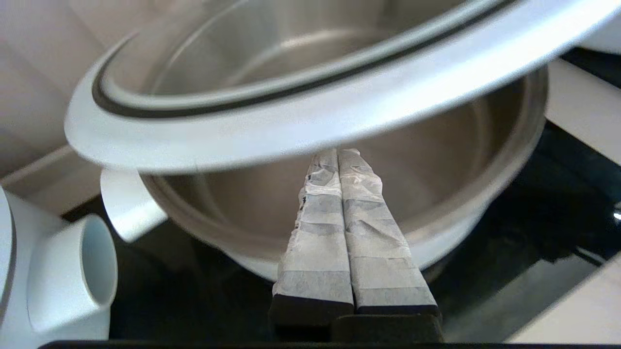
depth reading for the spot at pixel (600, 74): 35cm
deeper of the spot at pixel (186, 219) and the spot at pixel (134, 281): The spot at pixel (134, 281)
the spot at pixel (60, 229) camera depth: 31cm
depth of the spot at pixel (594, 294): 25cm
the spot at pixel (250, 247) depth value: 19cm
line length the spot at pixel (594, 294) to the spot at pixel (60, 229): 48cm
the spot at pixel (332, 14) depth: 37cm
